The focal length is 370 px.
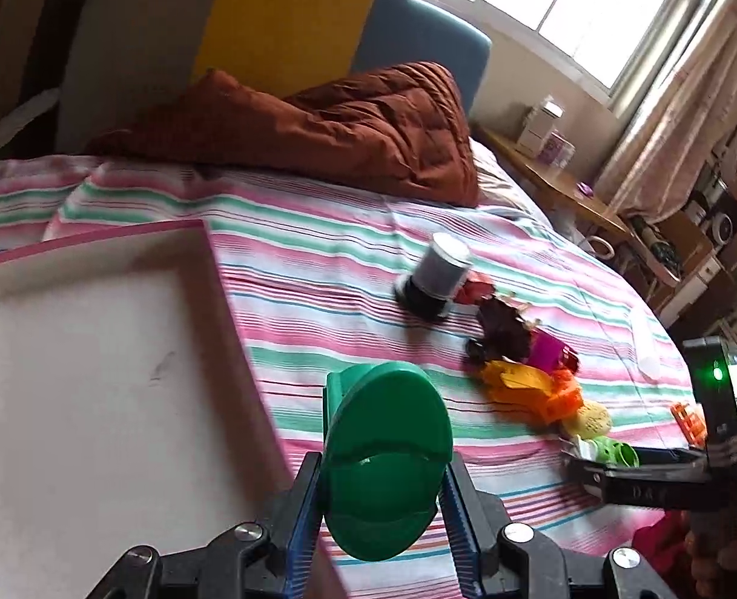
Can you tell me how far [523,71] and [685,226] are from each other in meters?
1.32

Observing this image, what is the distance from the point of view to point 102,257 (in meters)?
0.22

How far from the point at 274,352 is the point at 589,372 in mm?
343

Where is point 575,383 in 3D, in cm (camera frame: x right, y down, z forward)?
(17.9, 6.7, 28.0)

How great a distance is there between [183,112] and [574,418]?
473 millimetres

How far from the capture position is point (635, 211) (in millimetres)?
1454

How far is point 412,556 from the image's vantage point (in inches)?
6.36

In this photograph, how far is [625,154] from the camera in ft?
4.30

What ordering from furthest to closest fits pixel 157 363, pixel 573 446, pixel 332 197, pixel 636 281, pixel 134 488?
pixel 636 281 → pixel 332 197 → pixel 573 446 → pixel 157 363 → pixel 134 488

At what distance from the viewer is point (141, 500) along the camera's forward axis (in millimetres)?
135

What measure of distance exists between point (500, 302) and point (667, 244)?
178.2 centimetres

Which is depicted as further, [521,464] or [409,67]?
[409,67]

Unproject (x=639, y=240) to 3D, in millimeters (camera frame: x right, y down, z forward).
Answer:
(1271, -337, 1418)

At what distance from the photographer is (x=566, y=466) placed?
0.818 ft

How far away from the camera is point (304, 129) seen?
386mm

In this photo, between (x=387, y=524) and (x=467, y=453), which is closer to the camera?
(x=387, y=524)

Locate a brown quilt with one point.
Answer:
[330,121]

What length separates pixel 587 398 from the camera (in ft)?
1.08
